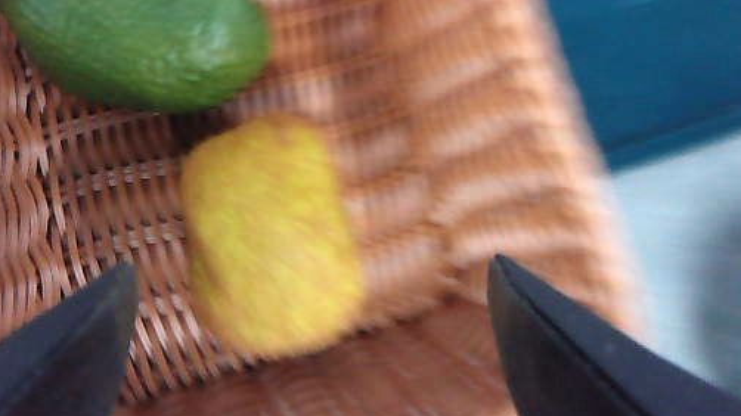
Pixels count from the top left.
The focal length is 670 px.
[request] A cursor meant for the flat green fruit seen at (129, 14) was placed on the yellow-brown fruit by mistake. Which direction, as seen in this photo, corrects it: right or left?
A) left
B) right
[reply] A) left
[request] Suppose another picture is butted against this photo's left edge. Is the flat green fruit seen at (129, 14) nearer that shared border than the opposite edge?
A) yes
B) no
[reply] A) yes
